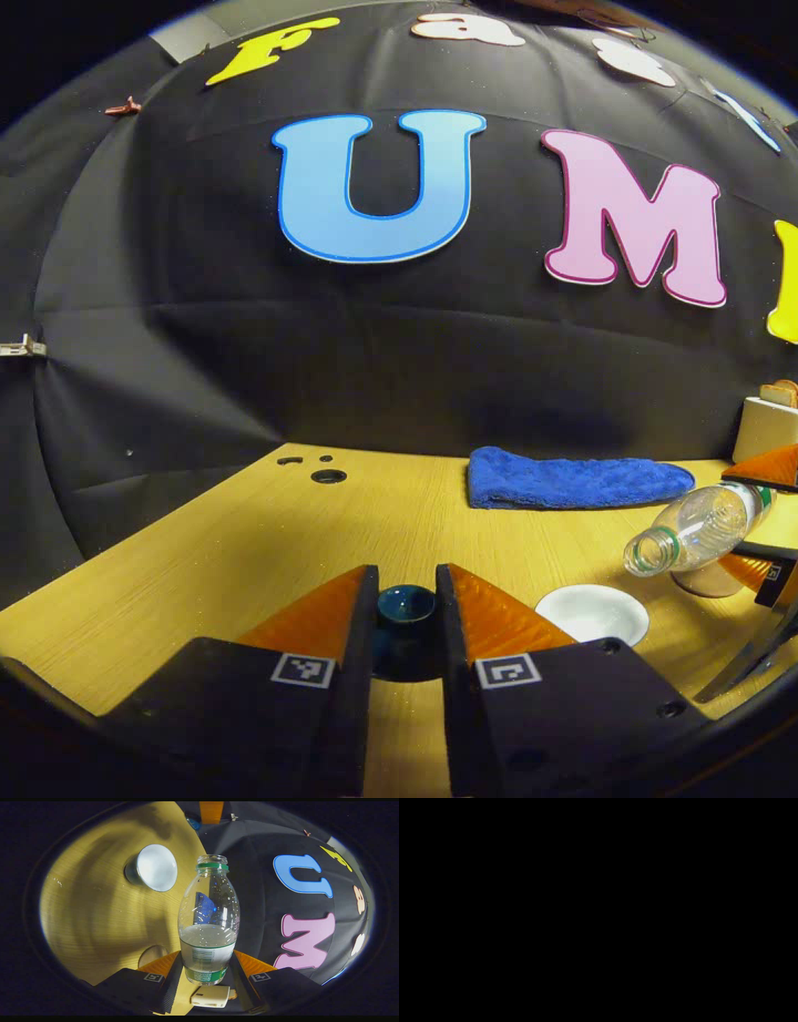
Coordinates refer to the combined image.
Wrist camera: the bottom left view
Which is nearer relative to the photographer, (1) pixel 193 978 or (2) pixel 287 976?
(2) pixel 287 976

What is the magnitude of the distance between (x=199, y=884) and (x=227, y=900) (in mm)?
30

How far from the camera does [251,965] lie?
9.6 centimetres

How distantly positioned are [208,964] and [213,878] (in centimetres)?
9.8

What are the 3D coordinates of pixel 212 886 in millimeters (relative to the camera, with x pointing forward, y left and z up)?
(101, -12, 24)

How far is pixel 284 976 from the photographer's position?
0.057m

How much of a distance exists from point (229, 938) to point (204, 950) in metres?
0.028

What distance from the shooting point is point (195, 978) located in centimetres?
11.9

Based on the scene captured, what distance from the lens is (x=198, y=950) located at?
10.5 centimetres

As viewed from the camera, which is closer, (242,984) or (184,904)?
(242,984)

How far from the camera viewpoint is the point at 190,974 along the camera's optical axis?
121mm

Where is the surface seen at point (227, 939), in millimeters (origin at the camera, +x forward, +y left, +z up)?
(104, -26, -32)

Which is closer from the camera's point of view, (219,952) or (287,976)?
(287,976)

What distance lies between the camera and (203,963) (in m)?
0.108

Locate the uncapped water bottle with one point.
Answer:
(208, 922)

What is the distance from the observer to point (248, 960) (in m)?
0.106

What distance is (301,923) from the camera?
0.402 m

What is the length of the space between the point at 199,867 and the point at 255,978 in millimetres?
122
